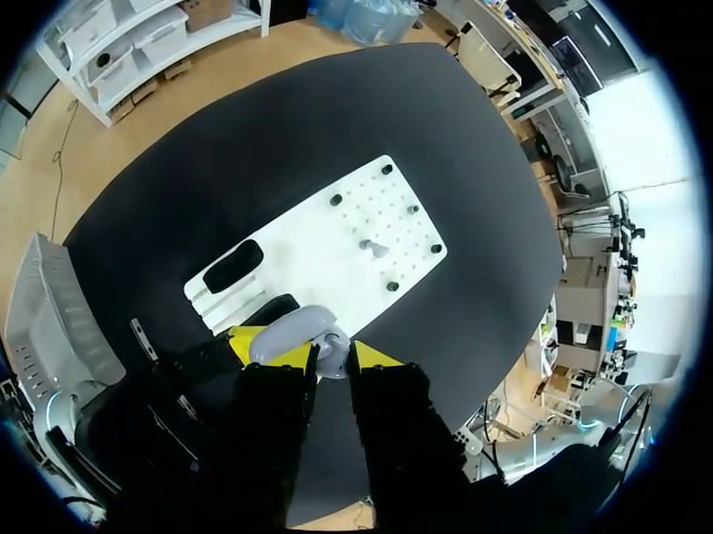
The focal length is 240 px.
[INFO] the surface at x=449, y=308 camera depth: 312 mm.
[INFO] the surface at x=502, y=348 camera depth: 349 mm.
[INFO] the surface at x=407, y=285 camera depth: 283 mm.
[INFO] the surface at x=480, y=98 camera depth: 362 mm.
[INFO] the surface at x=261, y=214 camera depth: 248 mm.
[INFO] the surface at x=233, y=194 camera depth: 239 mm.
